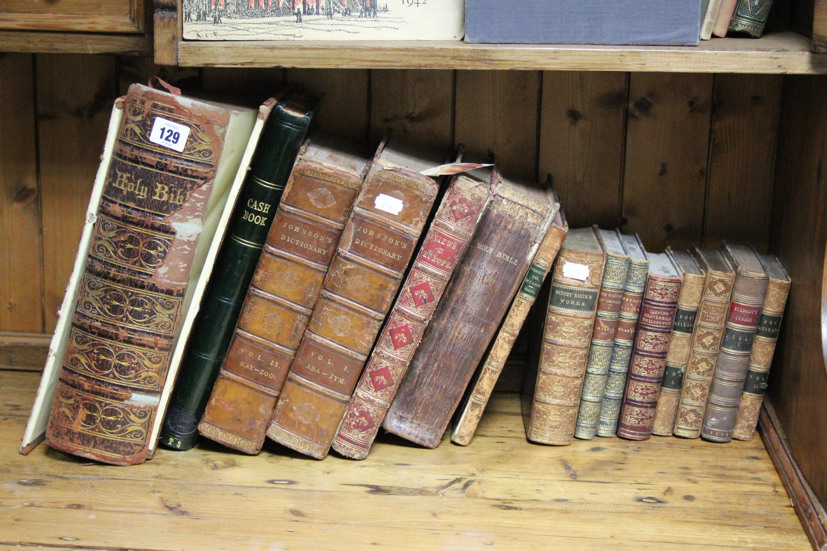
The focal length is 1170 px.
- Which is physically bigger? the tan leather binding at [285, 291] or the dark green cash book at [237, 263]
Options: the tan leather binding | the dark green cash book
- the dark green cash book
- Along its longest axis, how long is the worn brown leather book at [141, 269]?
Options: 142 millimetres | 95 millimetres | 211 millimetres | 314 millimetres
- 314 millimetres
- Tell me the width of the worn brown leather book at [141, 269] in the real world.
Options: 92 millimetres | 44 millimetres
- 92 millimetres
- What's the tan leather binding at [285, 291]'s width?
Options: 83 millimetres | 42 millimetres | 59 millimetres
- 59 millimetres
- Find the depth of the worn brown leather book at [141, 269].
Options: 996 millimetres | 1535 millimetres | 2365 millimetres
- 996 millimetres
